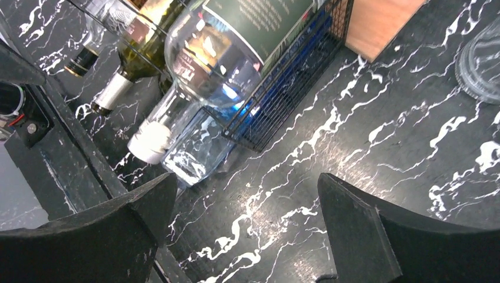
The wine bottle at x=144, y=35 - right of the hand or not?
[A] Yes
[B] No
[B]
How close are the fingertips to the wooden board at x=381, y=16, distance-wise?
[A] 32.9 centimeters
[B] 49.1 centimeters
[A]
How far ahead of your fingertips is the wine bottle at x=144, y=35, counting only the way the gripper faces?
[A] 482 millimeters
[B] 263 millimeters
[B]
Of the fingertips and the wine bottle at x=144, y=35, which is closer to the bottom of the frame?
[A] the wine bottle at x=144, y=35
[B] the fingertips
[B]
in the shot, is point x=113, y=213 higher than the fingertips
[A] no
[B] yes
[A]
